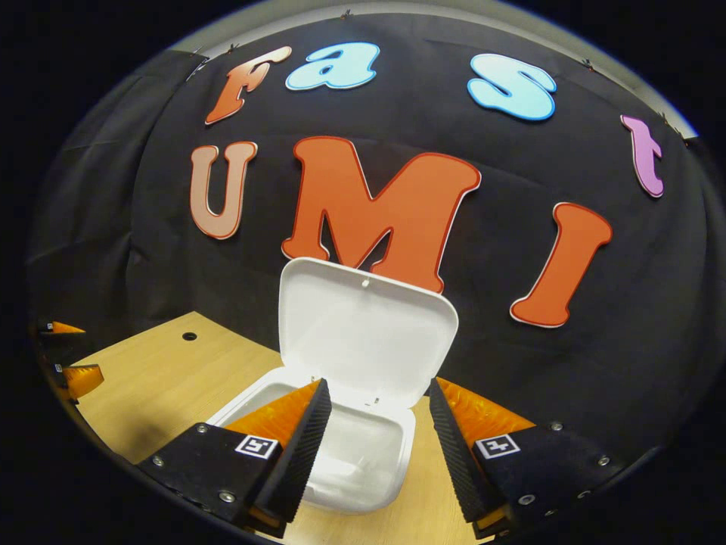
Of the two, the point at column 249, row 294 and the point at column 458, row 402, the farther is the point at column 249, row 294.
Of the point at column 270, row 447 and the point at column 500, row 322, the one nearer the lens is the point at column 270, row 447.
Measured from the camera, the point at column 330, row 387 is 0.285 meters away.
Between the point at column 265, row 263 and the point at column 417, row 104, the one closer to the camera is the point at column 417, row 104.
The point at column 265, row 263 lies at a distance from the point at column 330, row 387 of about 0.396 meters.
